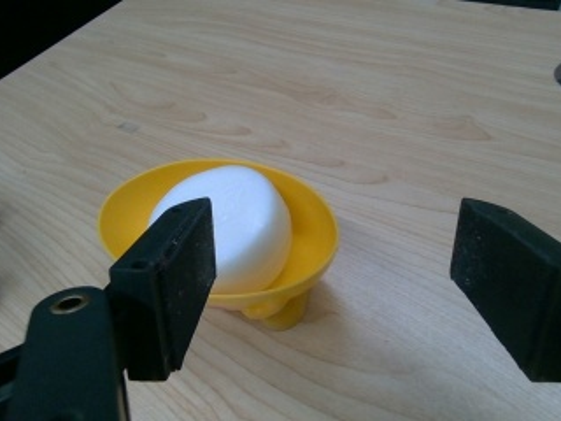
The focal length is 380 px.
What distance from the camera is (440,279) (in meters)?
0.20

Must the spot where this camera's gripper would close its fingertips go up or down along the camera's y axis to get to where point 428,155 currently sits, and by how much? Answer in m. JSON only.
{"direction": "up", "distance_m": 0.044}

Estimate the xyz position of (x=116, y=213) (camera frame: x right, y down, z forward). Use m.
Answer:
(-0.086, 0.001, 0.206)

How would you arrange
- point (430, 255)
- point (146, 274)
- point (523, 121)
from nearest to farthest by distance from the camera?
1. point (146, 274)
2. point (430, 255)
3. point (523, 121)

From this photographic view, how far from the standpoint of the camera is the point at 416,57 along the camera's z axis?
31.9 cm

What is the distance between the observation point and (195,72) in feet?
1.23

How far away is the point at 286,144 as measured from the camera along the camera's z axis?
28.6cm

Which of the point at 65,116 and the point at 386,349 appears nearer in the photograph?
the point at 386,349

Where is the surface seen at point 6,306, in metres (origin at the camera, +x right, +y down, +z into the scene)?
(-0.175, 0.061, 0.252)

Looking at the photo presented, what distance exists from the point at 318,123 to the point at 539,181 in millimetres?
154

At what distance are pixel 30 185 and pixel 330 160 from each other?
24.6cm

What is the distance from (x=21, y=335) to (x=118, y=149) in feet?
0.51

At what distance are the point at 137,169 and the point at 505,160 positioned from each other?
265 millimetres

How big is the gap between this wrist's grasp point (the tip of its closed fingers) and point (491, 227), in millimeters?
43

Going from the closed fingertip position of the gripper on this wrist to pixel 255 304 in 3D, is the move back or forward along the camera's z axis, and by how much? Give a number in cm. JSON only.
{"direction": "forward", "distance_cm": 5.0}

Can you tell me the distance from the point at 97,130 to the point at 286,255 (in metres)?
0.26

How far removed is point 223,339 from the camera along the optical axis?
0.20 m

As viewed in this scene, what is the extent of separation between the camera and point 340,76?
324 mm

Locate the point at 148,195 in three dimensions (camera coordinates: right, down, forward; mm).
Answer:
(-73, -8, 216)

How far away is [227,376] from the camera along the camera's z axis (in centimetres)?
19.3

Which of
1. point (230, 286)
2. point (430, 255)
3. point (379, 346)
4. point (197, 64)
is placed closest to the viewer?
point (230, 286)

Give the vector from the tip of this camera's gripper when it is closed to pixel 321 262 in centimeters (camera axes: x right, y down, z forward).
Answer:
(0.3, 1.6, 5.2)

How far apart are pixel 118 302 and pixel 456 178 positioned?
220mm

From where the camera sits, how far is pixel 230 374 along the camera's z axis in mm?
193

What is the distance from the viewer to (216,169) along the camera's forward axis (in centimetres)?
19.5

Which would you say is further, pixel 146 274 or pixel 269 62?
pixel 269 62

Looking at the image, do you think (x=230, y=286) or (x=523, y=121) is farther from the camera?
(x=523, y=121)
